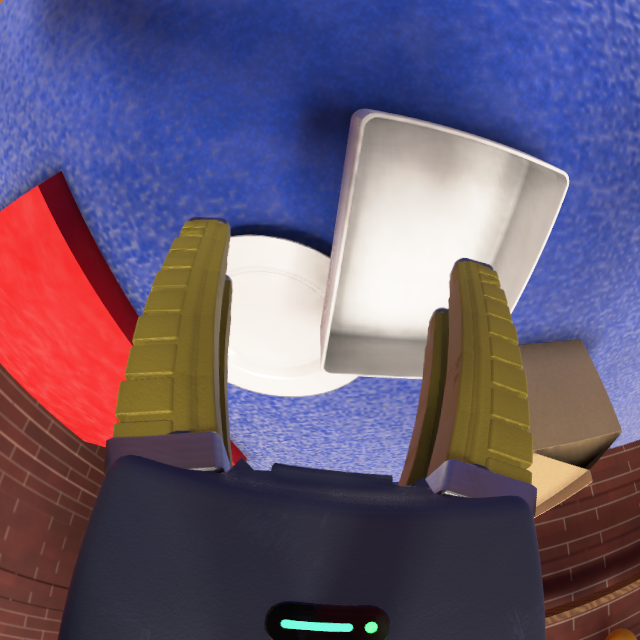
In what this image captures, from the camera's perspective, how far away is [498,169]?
8.63 inches

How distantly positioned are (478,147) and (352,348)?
221 mm

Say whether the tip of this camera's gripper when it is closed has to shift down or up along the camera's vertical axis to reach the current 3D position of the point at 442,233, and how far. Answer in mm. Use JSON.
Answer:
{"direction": "up", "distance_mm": 57}

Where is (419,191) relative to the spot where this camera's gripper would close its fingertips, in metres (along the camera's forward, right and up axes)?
(0.092, 0.072, 0.085)

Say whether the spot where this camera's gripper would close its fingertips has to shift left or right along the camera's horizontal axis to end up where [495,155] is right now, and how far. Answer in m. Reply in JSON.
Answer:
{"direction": "right", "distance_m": 0.136}

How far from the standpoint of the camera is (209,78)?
0.641 feet

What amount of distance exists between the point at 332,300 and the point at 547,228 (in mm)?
179

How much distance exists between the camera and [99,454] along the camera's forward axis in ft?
4.614

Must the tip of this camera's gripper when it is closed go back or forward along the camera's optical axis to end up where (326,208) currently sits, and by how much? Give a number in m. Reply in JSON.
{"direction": "forward", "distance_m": 0.129}

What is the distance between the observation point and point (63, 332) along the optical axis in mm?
385

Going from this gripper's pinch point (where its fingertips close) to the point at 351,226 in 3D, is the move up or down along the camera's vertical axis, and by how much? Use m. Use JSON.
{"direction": "up", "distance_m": 0.059}

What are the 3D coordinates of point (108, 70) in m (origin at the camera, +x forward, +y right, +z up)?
(0.180, -0.190, 0.224)

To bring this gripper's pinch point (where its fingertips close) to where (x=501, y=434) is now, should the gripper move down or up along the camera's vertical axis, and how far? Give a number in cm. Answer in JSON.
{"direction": "down", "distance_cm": 4.7}

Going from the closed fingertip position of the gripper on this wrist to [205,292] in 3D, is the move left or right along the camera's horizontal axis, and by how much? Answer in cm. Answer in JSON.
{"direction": "left", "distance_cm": 4.3}

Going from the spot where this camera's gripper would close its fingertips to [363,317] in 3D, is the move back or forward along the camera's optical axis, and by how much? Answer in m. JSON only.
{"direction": "forward", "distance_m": 0.177}

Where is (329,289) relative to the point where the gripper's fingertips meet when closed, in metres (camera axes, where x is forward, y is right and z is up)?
(0.117, -0.001, 0.006)

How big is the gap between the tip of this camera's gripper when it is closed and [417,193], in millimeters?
144

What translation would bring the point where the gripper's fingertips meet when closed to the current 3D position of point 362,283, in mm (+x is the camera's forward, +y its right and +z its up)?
(151, 31, 15)

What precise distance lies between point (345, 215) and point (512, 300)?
6.50 inches

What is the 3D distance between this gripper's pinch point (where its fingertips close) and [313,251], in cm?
14.6
